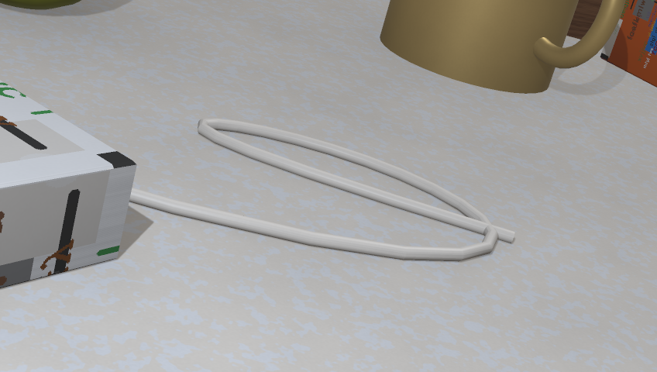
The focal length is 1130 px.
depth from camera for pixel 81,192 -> ~10.6 inches
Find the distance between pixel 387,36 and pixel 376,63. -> ~1.5 inches
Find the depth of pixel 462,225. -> ~14.6 inches
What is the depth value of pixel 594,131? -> ~20.8 inches
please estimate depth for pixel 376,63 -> ~21.2 inches
